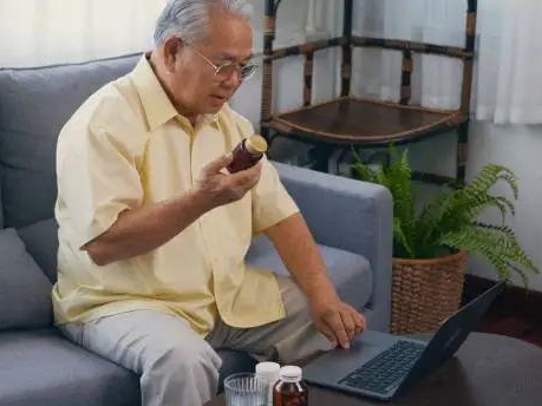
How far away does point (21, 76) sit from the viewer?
2.70 meters

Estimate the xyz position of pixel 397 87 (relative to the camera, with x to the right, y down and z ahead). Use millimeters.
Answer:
(413, -376, 3838)

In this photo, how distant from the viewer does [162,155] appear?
242 centimetres

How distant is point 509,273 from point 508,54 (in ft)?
2.14

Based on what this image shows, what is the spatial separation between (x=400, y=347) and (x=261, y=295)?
40 cm

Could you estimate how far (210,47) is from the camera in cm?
236

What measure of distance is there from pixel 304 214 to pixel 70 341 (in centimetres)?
81

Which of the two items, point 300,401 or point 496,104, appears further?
point 496,104

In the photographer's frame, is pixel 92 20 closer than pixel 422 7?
Yes

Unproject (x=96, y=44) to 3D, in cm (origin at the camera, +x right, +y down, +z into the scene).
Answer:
(-46, -42, 311)

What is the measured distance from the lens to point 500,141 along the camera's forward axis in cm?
364

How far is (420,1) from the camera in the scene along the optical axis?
3.73 meters

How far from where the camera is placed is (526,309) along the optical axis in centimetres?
368

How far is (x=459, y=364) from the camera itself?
7.18ft

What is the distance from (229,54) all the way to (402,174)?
43.0 inches

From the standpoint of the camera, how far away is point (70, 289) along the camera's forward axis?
2428mm

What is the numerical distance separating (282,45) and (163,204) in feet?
5.35

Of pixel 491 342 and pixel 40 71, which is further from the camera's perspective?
pixel 40 71

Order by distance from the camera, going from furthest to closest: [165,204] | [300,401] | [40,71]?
1. [40,71]
2. [165,204]
3. [300,401]

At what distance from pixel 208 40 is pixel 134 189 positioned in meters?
0.34

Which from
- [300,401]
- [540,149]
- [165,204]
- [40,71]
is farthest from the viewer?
[540,149]

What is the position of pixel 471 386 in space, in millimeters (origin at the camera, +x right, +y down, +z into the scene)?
(358, 327, 2094)

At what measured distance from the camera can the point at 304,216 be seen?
300 centimetres
